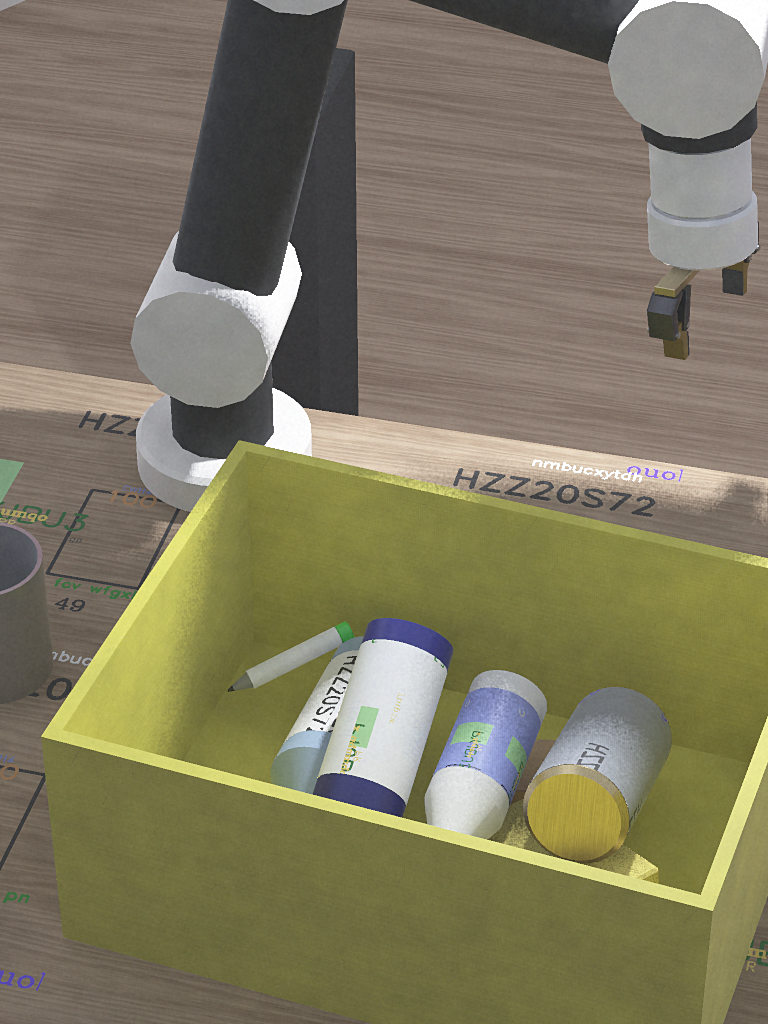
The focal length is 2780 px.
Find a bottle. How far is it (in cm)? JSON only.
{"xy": [485, 754], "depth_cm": 169.5}
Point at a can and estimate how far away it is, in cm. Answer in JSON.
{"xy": [597, 775], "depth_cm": 165.1}
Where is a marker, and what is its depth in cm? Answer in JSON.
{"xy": [294, 657], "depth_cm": 182.7}
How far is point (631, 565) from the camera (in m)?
1.759
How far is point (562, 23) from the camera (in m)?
1.768
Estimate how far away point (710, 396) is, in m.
3.631
